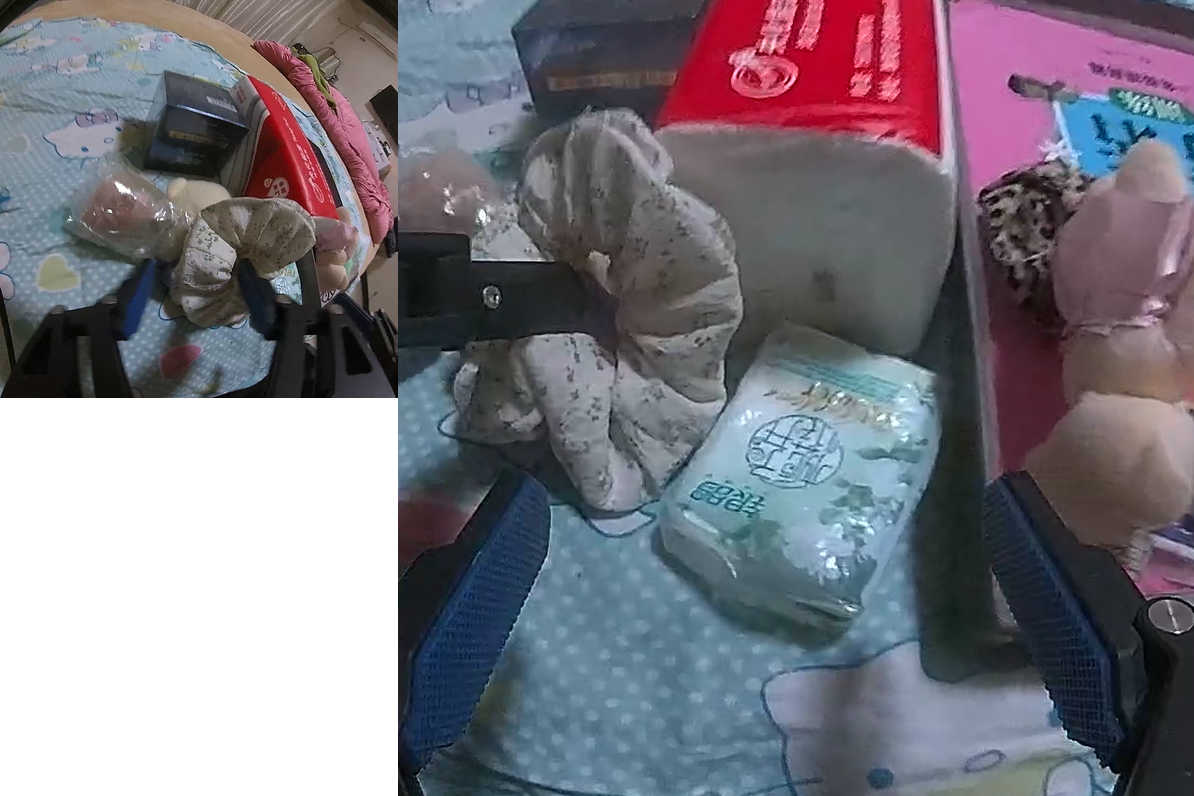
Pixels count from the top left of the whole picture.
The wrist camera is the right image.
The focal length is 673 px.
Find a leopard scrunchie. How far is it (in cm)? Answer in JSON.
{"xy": [1024, 232], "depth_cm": 20.6}
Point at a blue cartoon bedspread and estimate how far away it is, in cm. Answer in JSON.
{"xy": [676, 666], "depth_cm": 15.7}
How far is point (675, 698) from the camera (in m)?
0.153
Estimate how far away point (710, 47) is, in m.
0.171
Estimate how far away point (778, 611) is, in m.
0.153
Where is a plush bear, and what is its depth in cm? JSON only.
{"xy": [1143, 276], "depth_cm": 14.0}
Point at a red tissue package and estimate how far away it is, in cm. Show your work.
Position in the image: (829, 37)
Edge pixels: (659, 121), (951, 121)
Size in the image = 951 - 659 = 292 px
Physical size: about 7.1 cm
Distance from the camera = focal length * physical size / size in the image = 673 * 7.1 / 292 = 16.4 cm
